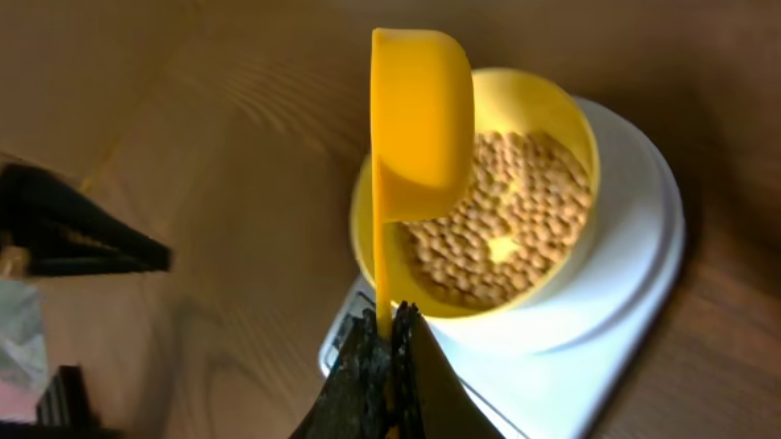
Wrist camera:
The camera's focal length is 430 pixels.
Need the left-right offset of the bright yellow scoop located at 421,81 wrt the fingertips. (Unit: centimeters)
Right: 1.2 centimeters.

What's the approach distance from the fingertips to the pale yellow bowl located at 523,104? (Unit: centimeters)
12.7 centimeters.

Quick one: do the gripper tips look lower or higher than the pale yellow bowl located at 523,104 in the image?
Lower.

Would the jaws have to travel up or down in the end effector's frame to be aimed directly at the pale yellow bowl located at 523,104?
Up.

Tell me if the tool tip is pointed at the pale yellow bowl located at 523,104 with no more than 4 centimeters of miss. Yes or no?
No.

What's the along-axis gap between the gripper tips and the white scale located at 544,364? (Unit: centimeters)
7.6 centimeters.

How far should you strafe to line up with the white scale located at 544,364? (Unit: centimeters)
Right: 7.7 centimeters.

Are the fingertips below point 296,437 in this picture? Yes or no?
No.

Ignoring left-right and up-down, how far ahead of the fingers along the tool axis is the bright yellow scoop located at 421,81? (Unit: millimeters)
48 millimeters.

